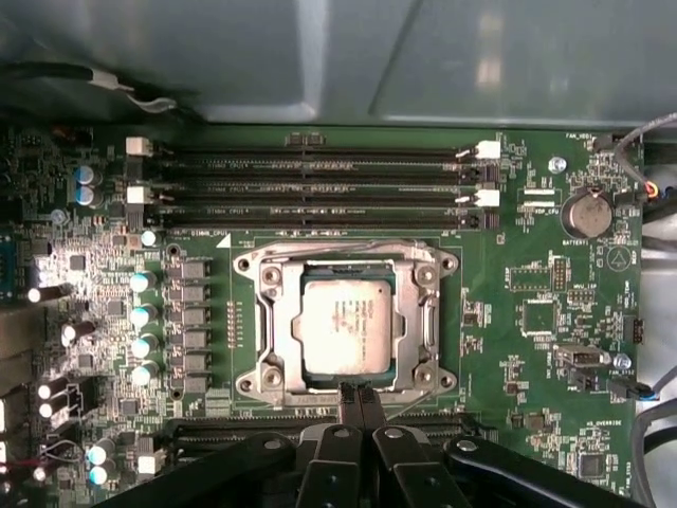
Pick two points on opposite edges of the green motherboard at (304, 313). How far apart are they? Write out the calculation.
Actual size ~ 28.3 cm
Opposite edges: (48, 316), (637, 311)
Apparent size = sqrt((637 - 48)**2 + (316 - 311)**2) = 589 px
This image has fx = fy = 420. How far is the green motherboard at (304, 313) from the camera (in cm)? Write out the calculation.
Distance = focal length * actual size / apparent size = 420 * 28.3 / 589 = 20.2 cm
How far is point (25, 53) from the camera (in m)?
0.13
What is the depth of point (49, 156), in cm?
18.9
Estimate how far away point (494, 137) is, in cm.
19.7
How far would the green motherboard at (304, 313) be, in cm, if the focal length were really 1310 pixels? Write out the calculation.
Distance = focal length * actual size / apparent size = 1310 * 28.3 / 589 = 62.9 cm
